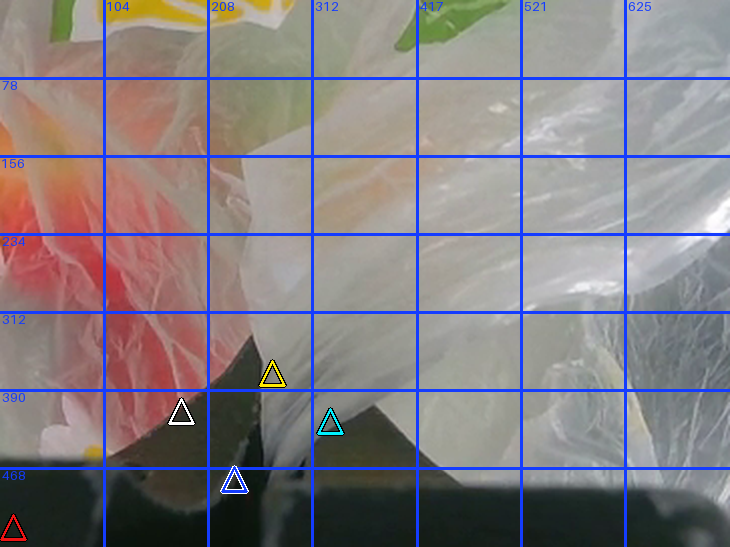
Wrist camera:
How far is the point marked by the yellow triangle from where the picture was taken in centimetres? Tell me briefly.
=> 10.7 centimeters, roughly.
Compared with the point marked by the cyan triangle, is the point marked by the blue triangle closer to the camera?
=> yes
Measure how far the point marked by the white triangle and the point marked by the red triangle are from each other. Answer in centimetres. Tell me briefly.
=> Best guess: 6.5 centimeters.
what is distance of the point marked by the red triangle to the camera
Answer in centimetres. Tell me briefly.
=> About 3.2 centimeters.
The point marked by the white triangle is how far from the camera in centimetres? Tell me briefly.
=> About 9.6 centimeters.
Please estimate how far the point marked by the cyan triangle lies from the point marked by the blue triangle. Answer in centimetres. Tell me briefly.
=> It's about 2.2 centimeters.
